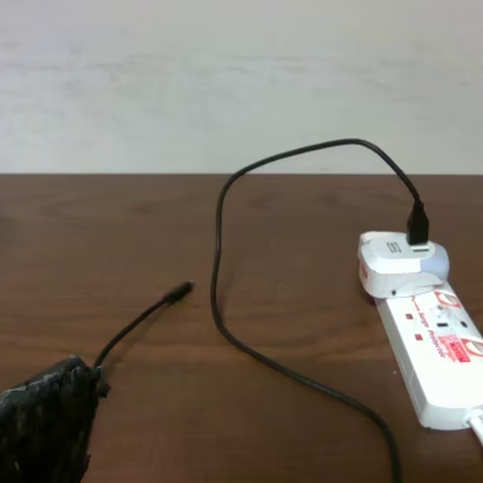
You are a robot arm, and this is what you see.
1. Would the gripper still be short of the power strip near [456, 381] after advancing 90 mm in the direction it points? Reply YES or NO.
YES
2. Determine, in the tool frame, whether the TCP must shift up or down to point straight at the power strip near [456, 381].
down
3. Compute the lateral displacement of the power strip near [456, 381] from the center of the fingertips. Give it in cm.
right 9.7 cm
